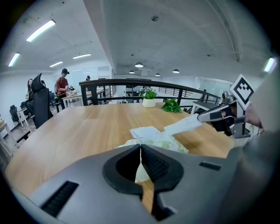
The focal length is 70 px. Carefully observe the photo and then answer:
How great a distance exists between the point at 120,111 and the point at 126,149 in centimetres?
43.8

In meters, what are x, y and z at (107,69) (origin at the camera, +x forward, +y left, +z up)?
(4.083, 2.334, 3.167)

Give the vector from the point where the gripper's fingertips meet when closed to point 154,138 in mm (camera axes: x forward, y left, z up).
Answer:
(61, -32, -20)

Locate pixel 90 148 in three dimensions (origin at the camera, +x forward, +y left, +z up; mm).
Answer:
(183, 172, -130)

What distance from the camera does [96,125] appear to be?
0.312 meters

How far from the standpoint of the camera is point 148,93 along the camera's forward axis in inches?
22.83

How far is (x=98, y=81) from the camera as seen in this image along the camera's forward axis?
2.186 feet

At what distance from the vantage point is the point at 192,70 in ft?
11.829

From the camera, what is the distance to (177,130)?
0.202 m

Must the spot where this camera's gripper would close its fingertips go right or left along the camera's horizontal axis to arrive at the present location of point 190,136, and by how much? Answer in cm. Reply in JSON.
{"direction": "right", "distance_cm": 23.6}

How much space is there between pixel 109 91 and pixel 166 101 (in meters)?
3.208

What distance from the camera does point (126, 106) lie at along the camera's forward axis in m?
0.606

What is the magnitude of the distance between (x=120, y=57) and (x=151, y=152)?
534.1 centimetres

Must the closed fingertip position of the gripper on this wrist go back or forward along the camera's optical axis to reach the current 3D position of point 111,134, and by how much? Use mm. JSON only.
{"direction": "forward", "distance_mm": 157}

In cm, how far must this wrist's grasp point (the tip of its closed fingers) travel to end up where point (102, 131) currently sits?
24.6

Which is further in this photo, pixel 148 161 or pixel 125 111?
pixel 125 111

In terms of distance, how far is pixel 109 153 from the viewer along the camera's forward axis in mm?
71

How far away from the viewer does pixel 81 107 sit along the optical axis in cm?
53.0

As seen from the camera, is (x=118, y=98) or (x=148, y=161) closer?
(x=148, y=161)

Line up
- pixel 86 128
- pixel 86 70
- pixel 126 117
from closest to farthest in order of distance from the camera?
pixel 86 128
pixel 126 117
pixel 86 70

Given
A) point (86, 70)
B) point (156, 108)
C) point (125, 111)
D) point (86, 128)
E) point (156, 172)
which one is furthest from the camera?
point (86, 70)

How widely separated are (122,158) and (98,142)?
0.213 m

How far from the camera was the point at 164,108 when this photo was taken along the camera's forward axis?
1.865ft

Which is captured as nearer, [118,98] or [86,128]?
[86,128]

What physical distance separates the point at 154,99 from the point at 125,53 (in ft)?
15.085

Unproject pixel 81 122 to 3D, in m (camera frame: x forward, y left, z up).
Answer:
(0.319, 0.352, -0.063)

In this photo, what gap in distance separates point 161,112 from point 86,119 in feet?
1.783
